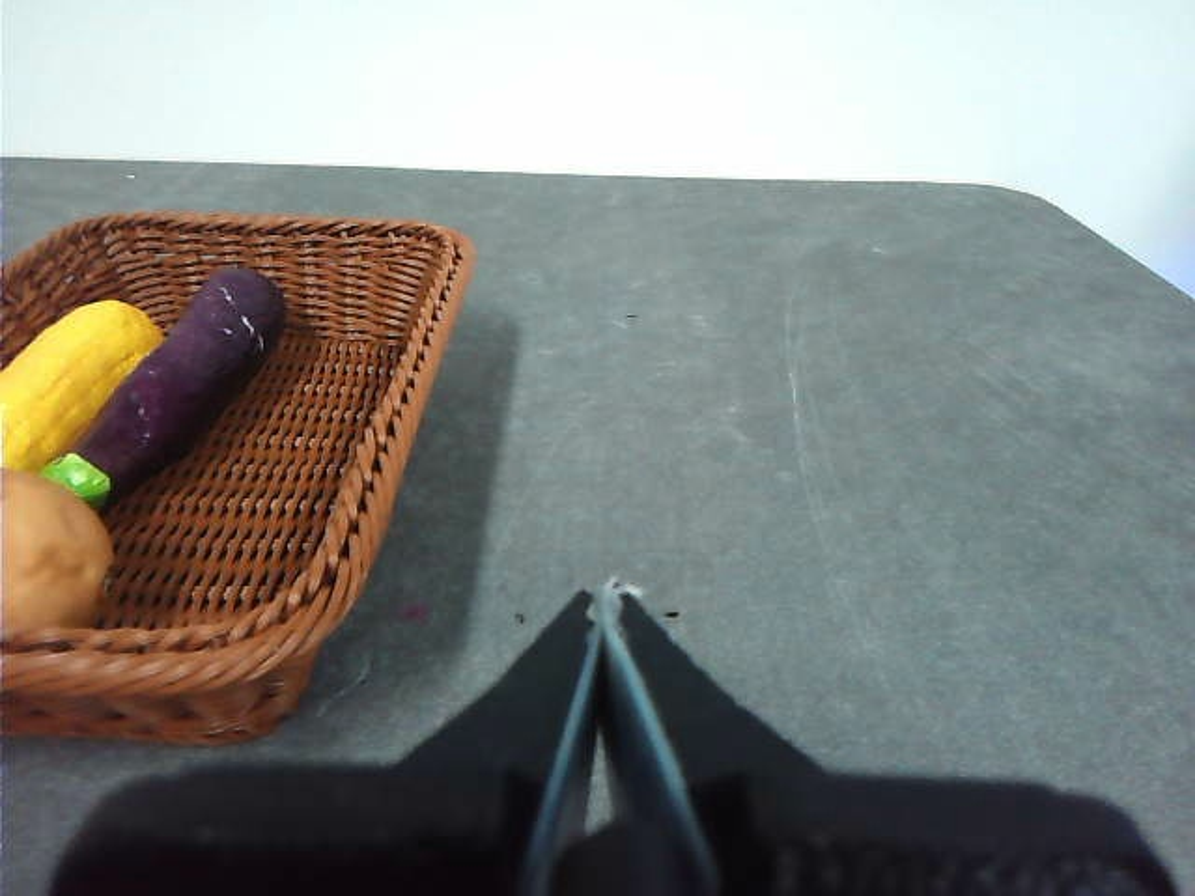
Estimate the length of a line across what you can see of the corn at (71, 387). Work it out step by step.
True size ≈ 3.8 cm
Endpoints: (26, 347), (98, 412)
Size in the image = sqrt((98 - 26)^2 + (412 - 347)^2) = 97 px
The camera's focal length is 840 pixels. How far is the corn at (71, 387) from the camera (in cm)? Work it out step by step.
Distance from the camera = focal length * true size / size in the image = 840 * 3.8 / 97 = 32.9 cm
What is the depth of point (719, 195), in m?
0.690
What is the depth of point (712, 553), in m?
0.322
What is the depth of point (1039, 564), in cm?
32.6
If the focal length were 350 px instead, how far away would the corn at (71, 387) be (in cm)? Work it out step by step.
Distance from the camera = focal length * true size / size in the image = 350 * 3.8 / 97 = 13.7 cm
